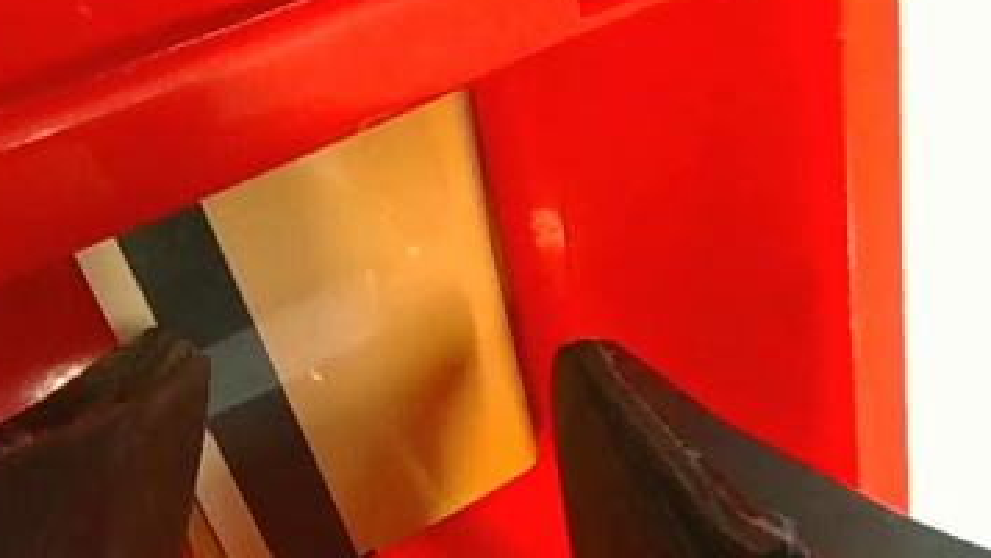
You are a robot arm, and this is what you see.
Q1. Work out how far left or right the tan credit card is from the claw. Give it in cm.
A1. Around 0.6 centimeters left.

Q2. Would moving the gripper 3 centimeters in its pointing direction leave it still before the tan credit card? Write 1 for yes and 0 for no.
A2. 0

